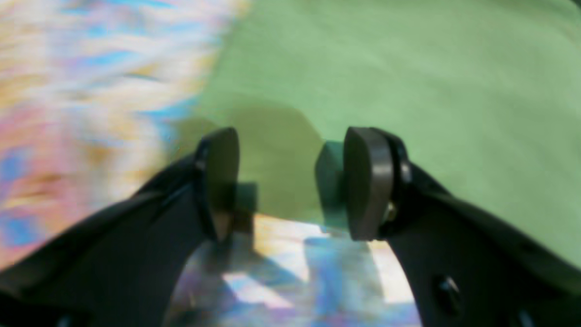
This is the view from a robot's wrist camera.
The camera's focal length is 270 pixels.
the t-shirt at x=397, y=72 to the surface at x=344, y=320 straight line: 0.133 m
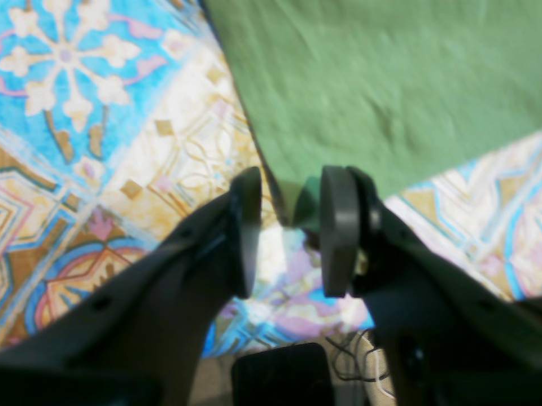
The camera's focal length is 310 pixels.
the t-shirt at x=414, y=85 to the surface at x=279, y=251 straight line: 0.108 m
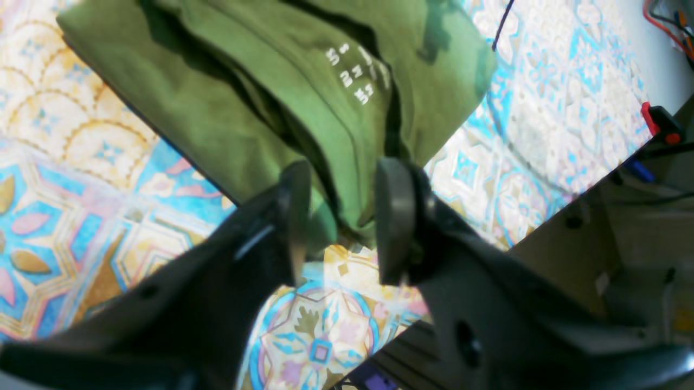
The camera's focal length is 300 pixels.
the t-shirt at x=217, y=108 to the surface at x=213, y=121 straight line: 0.007 m
